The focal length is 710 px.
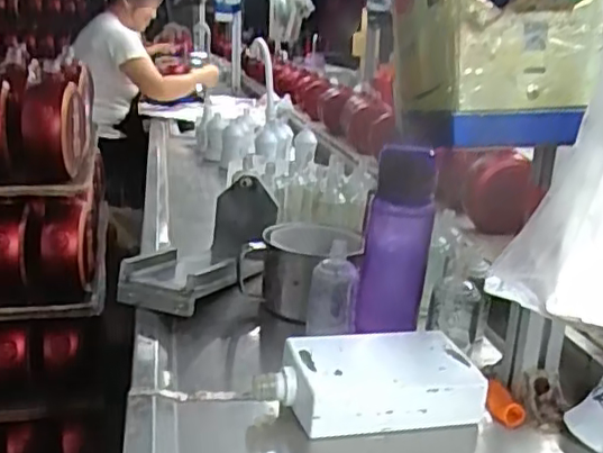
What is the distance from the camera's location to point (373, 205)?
2.585 feet

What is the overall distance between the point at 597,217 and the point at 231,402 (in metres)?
0.368

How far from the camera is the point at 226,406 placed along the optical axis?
0.674m

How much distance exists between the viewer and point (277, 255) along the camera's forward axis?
867mm

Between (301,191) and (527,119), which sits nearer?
(527,119)

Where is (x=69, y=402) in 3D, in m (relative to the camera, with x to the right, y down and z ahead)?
(-0.354, 0.269, 1.082)

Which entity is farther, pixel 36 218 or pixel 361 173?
pixel 361 173

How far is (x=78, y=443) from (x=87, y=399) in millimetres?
76

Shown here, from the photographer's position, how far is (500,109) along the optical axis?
577 millimetres

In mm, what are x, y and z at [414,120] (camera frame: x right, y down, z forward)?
(101, -94, 635)

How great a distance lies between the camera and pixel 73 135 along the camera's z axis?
974 mm

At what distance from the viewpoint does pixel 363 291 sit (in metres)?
0.824

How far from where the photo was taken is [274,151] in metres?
1.596

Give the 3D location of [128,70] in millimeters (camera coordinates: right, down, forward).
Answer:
(-586, -528, 2428)

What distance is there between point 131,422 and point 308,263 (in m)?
0.301

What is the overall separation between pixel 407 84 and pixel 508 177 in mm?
656

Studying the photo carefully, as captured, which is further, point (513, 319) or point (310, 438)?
point (513, 319)

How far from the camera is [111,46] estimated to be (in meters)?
2.437

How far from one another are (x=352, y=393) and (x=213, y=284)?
28.6cm

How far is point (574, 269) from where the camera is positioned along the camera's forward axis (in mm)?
518

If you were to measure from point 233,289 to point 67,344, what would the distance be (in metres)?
0.340

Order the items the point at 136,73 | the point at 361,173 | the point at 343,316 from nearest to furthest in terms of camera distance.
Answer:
1. the point at 343,316
2. the point at 361,173
3. the point at 136,73

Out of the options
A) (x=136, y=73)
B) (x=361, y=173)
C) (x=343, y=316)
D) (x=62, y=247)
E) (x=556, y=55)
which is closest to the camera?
(x=556, y=55)
